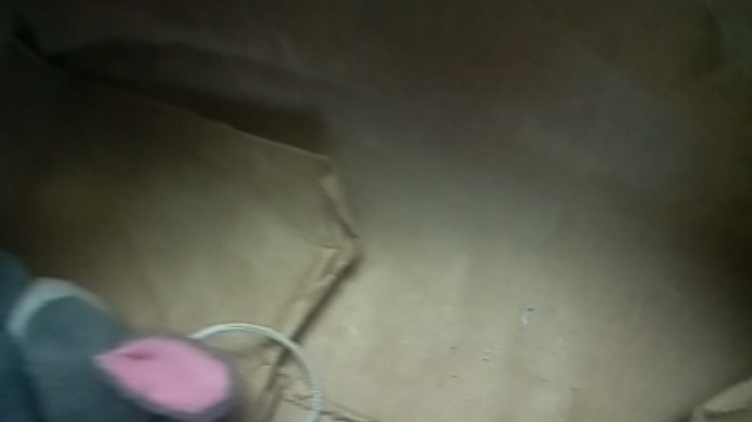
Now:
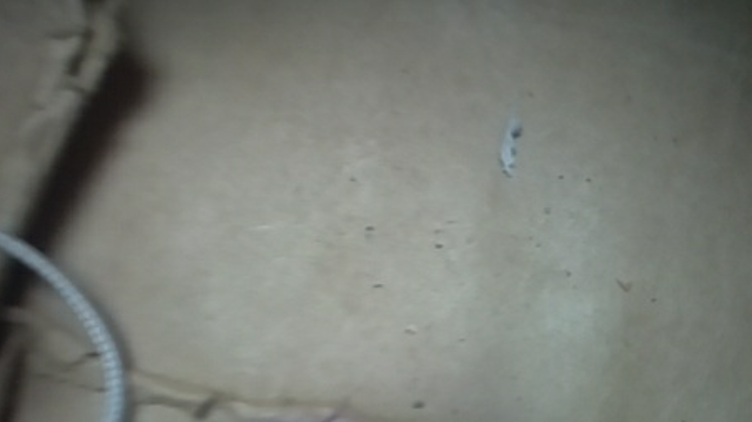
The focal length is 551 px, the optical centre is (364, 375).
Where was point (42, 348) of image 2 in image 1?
[290, 386]
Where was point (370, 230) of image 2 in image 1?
[454, 349]
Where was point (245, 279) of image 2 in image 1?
[391, 365]
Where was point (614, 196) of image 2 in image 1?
[574, 345]
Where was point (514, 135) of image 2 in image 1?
[529, 310]
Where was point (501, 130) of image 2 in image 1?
[523, 307]
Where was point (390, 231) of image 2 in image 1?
[463, 351]
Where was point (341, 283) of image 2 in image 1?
[437, 373]
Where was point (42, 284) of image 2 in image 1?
[293, 356]
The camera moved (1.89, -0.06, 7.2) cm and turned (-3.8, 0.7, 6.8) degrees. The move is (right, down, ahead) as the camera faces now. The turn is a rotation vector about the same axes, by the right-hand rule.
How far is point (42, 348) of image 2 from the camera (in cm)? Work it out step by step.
Match in image 1: (290, 386)
Lens distortion: too large to triangulate
Depth ≈ 6.5 cm
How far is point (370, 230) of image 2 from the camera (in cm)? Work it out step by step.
Match in image 1: (454, 349)
Lens distortion: small
With the camera's turn undone = (454, 349) rotated by (3.8, -0.7, -6.8) degrees = (442, 302)
Disparity in x = 442 − 370 = 72 px
Pixels from centre = 442 − 364 = 78 px
Depth = (focal length × move right − pixels from centre × move ahead) ÷ disparity = (551 × 1.89 − 78 × 7.2) ÷ 72 = (1041.39 − 561.6) ÷ 72 = 479.79 ÷ 72 = 6.7 cm
